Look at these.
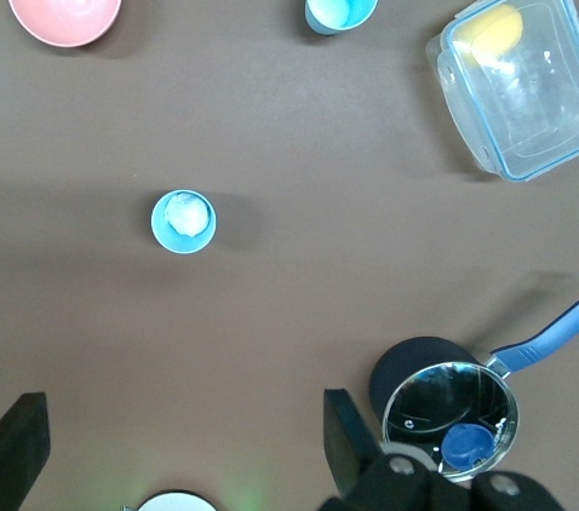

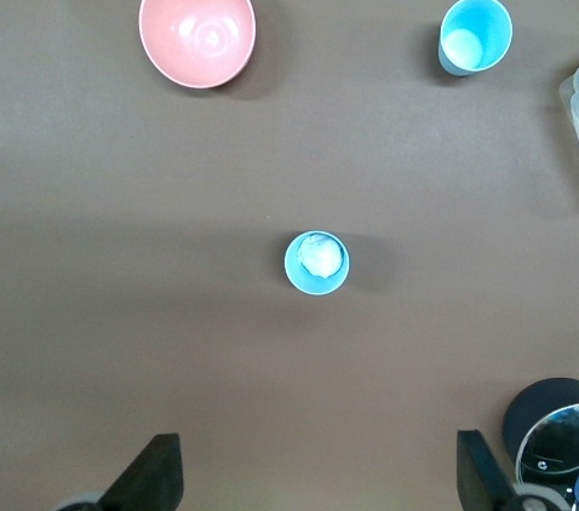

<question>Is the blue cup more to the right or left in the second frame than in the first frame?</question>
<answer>Right.</answer>
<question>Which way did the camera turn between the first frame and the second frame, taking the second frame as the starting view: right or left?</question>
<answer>Right.</answer>
